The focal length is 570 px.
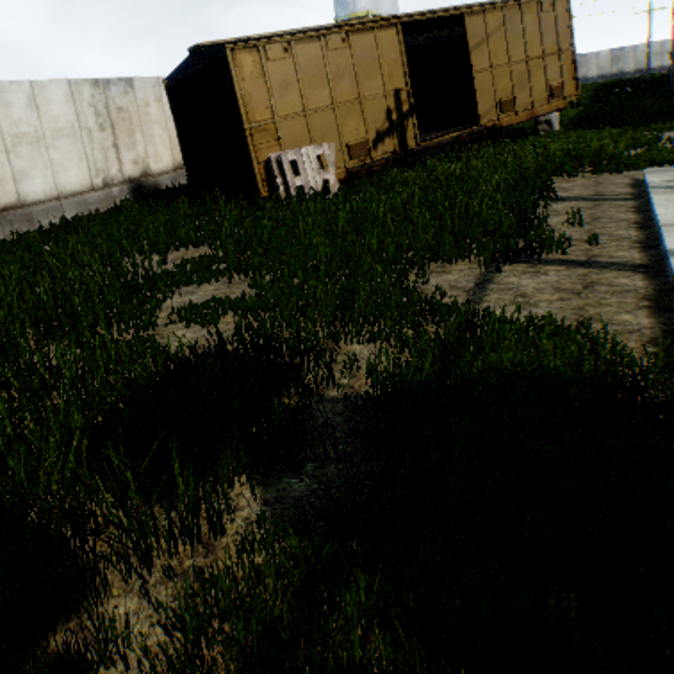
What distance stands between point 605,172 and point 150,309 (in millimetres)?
9844

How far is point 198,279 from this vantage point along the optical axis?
7587 millimetres

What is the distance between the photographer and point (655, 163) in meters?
11.9

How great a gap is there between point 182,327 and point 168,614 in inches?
157

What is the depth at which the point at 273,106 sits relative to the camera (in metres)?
11.9

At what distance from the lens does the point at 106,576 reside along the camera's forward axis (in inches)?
105

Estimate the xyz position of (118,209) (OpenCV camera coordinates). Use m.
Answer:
(-5.80, -3.37, 14.21)

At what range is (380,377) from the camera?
4.57m

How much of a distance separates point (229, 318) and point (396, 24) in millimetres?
11108

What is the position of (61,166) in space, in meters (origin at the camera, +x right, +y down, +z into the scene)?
(-7.16, -4.41, 13.62)

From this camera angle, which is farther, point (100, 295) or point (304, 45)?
point (304, 45)

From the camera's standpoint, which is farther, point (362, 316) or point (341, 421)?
point (362, 316)

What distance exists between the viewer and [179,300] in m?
7.02

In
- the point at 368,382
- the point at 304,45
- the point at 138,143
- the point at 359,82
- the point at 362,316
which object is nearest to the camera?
the point at 368,382

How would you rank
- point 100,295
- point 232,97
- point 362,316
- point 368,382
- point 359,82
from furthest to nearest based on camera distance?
point 359,82
point 232,97
point 100,295
point 362,316
point 368,382

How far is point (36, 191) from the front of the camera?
1301cm

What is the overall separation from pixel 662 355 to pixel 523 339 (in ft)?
3.21

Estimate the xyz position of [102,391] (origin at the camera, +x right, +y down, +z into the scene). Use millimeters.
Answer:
(-1805, 418, 4225)

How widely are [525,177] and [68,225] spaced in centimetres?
1008

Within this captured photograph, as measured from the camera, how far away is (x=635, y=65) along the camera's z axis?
226 ft

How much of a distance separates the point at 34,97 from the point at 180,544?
13.7 metres

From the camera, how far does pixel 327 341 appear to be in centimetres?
533

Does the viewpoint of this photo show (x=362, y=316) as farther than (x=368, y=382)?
Yes
